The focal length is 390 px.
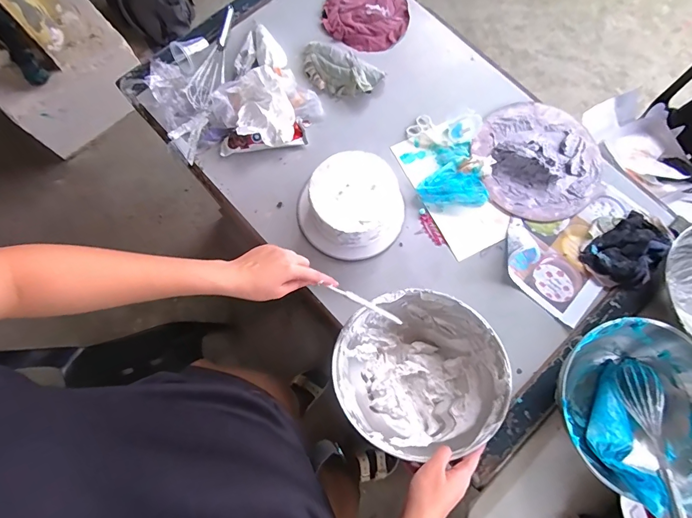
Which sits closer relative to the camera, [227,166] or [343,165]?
[343,165]

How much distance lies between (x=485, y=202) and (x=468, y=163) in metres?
0.077

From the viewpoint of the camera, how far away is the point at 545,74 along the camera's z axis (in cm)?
158.5

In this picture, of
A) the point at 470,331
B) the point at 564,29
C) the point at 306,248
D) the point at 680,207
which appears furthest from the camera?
the point at 564,29

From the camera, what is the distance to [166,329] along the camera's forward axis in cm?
98.6

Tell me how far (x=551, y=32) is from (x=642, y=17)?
0.422 metres

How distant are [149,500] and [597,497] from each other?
637 mm

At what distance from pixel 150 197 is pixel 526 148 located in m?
1.329

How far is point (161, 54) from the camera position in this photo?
782 millimetres

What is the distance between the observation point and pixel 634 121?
1081 millimetres

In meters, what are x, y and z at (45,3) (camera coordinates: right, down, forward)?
(-1.000, -0.852, 1.291)

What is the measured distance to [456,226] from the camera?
0.704m

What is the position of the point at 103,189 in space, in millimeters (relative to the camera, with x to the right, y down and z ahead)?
(-949, -273, 1515)

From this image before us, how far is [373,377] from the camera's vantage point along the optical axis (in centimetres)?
60.9

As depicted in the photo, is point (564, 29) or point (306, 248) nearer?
point (306, 248)

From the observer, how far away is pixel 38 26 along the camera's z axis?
4.227 ft

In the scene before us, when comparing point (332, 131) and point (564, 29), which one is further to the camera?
point (564, 29)

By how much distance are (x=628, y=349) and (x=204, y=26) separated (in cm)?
99.1

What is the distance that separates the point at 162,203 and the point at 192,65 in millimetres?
795

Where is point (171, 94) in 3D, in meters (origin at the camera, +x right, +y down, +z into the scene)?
(-0.341, -0.323, 0.759)

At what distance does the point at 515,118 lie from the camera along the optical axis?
2.451 ft

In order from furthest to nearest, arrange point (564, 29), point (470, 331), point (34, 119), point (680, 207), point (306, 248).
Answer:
point (564, 29) → point (34, 119) → point (680, 207) → point (306, 248) → point (470, 331)

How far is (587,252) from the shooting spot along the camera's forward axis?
27.01 inches
